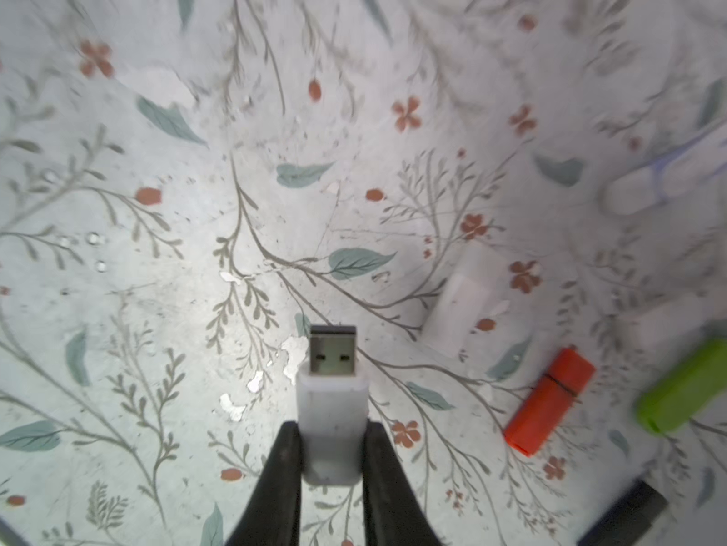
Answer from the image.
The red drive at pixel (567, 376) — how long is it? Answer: That's around 0.054 m.
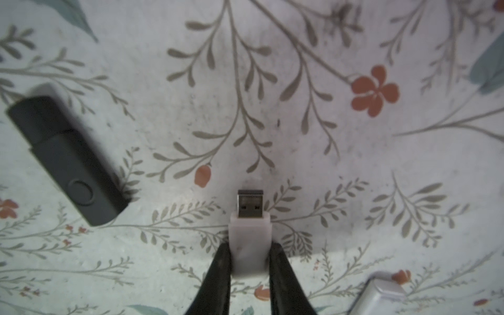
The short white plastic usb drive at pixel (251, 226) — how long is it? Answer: That's around 0.043 m.
